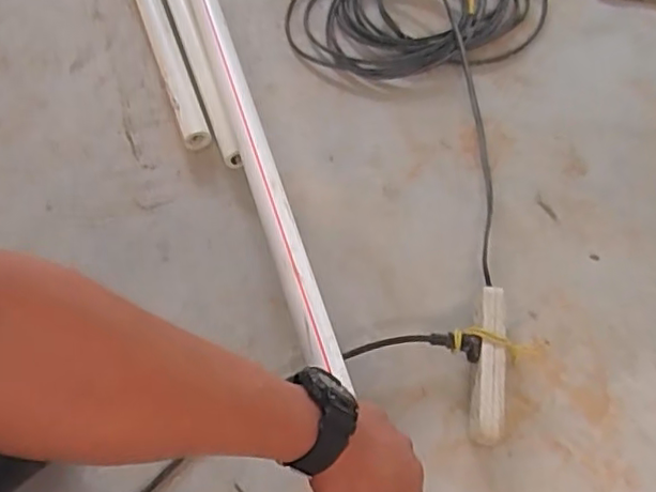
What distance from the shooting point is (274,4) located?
0.885 m

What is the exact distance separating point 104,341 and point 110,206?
1.487ft

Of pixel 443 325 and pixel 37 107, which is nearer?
pixel 443 325

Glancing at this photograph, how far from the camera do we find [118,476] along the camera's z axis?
606 mm

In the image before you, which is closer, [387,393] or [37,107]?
[387,393]

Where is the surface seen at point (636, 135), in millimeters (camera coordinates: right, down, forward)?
(363, -130, 762)

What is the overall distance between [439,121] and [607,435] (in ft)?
1.274

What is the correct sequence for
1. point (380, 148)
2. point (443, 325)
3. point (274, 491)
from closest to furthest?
point (274, 491)
point (443, 325)
point (380, 148)

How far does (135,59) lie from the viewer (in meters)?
0.843

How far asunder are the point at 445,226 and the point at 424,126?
13.3 cm

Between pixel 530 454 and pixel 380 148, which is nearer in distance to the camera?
pixel 530 454

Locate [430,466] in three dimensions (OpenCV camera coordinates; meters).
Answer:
(0.097, 0.208, 0.612)

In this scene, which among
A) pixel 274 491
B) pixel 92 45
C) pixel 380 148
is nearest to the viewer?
pixel 274 491

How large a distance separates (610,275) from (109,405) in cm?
54.3

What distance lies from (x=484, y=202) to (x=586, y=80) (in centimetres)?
22.3

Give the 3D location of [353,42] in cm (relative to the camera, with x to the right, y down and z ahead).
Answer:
(3.2, -25.7, 82.1)

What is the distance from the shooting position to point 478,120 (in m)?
0.782

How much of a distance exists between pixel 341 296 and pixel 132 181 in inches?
11.34

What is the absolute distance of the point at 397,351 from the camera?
0.634 m

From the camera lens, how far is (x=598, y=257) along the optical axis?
699 mm

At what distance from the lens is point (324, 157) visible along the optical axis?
75.3 cm

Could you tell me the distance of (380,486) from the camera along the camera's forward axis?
462 mm

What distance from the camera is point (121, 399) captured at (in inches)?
13.51
